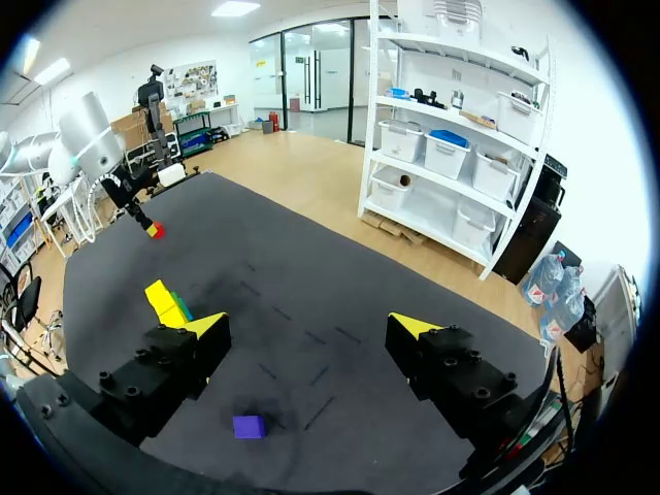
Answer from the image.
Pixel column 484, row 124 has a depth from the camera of 765 millimetres.
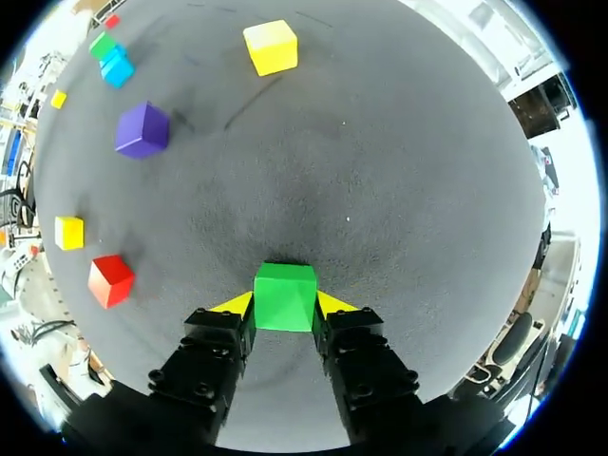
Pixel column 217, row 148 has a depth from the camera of 123 millimetres.
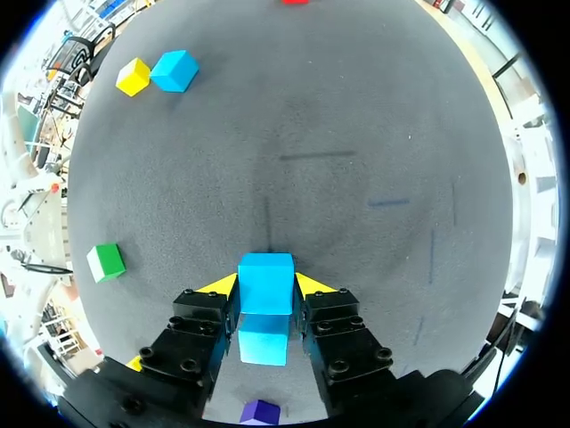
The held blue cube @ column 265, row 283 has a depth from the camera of 92 millimetres.
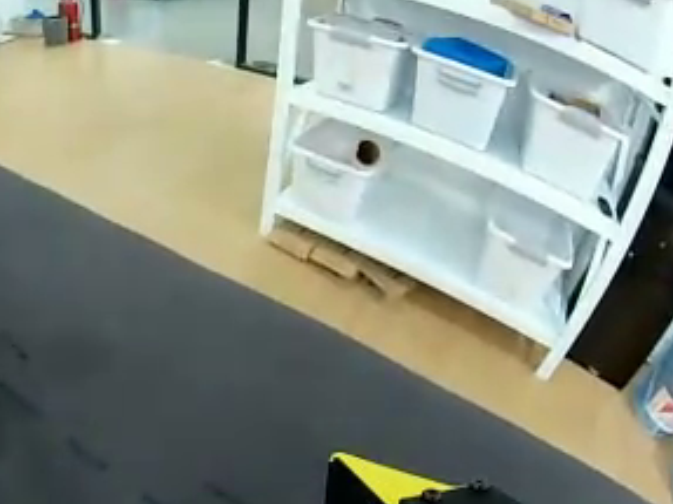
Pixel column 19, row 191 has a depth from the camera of 500 millimetres.
